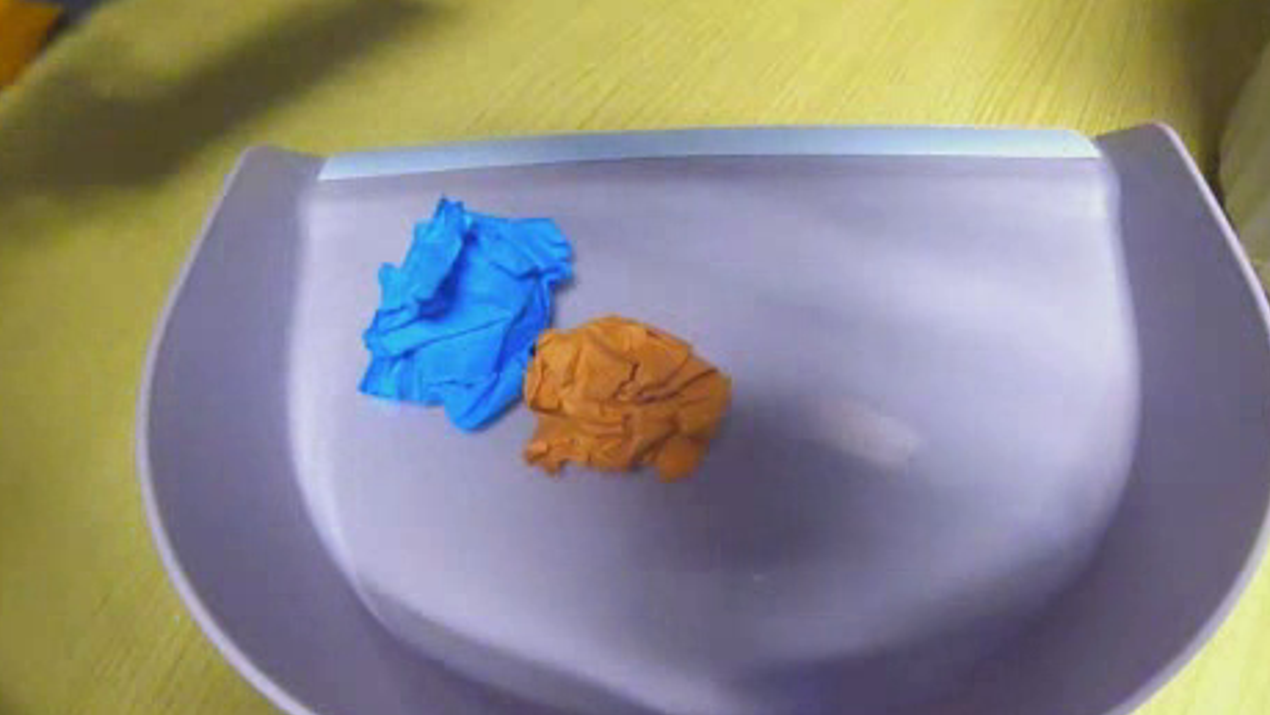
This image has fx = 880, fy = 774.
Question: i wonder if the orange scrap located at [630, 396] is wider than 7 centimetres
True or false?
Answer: False.

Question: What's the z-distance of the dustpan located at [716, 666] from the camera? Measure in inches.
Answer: 6.1 inches.

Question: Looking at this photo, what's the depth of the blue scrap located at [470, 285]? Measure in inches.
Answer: 7.1 inches.

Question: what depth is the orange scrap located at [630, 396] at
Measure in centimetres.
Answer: 17.6 centimetres.

